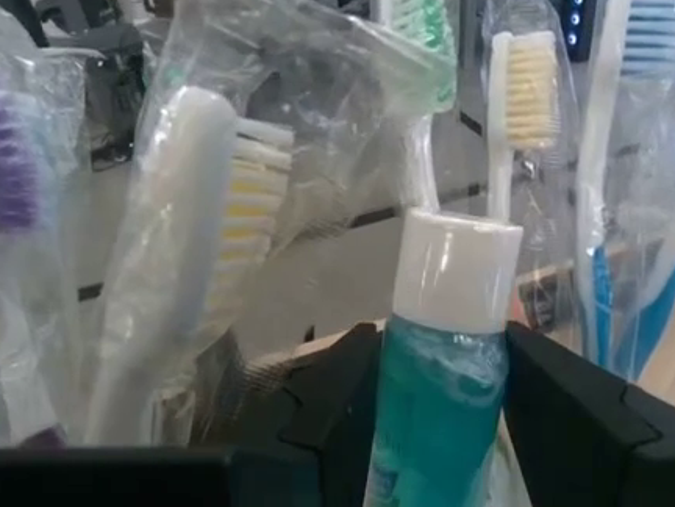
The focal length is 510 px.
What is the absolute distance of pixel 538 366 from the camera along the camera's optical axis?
0.263ft

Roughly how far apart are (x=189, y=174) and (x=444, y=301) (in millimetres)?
52

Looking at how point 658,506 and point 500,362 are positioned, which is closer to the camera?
point 658,506

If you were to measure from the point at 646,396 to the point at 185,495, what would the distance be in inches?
2.42

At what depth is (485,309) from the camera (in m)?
0.09

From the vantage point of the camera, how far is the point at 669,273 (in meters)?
0.11

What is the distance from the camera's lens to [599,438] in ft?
0.20

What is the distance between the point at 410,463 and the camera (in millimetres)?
92

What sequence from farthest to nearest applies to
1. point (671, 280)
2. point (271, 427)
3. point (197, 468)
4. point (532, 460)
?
point (671, 280)
point (532, 460)
point (271, 427)
point (197, 468)

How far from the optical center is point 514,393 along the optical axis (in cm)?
9.0

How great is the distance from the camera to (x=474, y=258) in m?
0.09

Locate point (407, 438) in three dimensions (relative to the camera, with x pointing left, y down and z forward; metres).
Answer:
(-0.013, 0.034, 0.091)

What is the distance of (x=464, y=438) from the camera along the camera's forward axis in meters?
0.09

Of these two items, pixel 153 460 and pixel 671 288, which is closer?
pixel 153 460

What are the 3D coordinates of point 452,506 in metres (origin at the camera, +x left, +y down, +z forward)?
(-0.021, 0.047, 0.091)

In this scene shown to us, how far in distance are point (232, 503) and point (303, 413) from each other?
0.03 meters

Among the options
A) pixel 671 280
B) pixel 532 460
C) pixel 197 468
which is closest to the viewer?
pixel 197 468

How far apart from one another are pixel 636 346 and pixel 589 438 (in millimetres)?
60

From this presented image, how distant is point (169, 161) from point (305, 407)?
53mm

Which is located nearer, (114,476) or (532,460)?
(114,476)

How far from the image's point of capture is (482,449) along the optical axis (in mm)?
91

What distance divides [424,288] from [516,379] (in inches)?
0.94

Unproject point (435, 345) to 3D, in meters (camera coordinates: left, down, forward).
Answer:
(-0.017, 0.016, 0.088)
